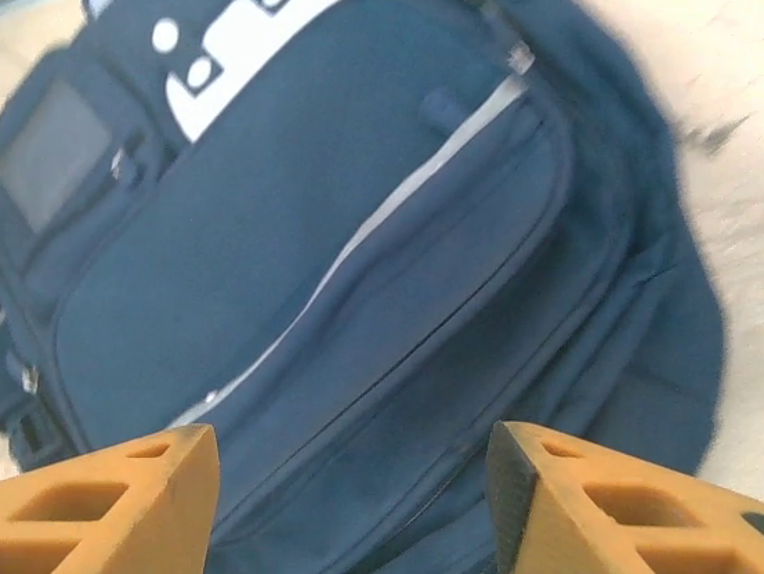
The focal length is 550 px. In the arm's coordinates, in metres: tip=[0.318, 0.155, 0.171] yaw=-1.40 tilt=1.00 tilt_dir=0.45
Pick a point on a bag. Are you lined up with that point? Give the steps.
Bag: at (328, 242)
Spot straight below the gripper: (480, 488)
Error right in the picture: about -0.048 m
Error up in the picture: about 0.091 m
Picture right, in the arm's axes = (cos(yaw), sin(yaw)) = (cos(-1.40), sin(-1.40)) = (0.170, -0.985)
Picture up, in the arm's axes = (-sin(yaw), cos(yaw)) = (0.985, 0.170)
Move = error right * picture right + error up * picture up = -0.048 * (0.170, -0.985) + 0.091 * (0.985, 0.170) = (0.081, 0.063) m
Target = tip + move = (0.318, 0.155) + (0.081, 0.063) = (0.399, 0.218) m
Distance to move = sqrt(0.081^2 + 0.063^2) = 0.103 m
Lined up (within 0.02 m)? 0.103 >= 0.02, so no
